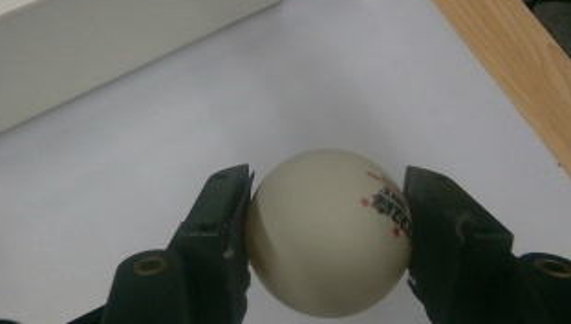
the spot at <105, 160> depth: 256 mm
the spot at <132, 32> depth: 232 mm
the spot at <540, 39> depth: 350 mm
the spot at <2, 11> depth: 172 mm
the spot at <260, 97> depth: 282 mm
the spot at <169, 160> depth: 261 mm
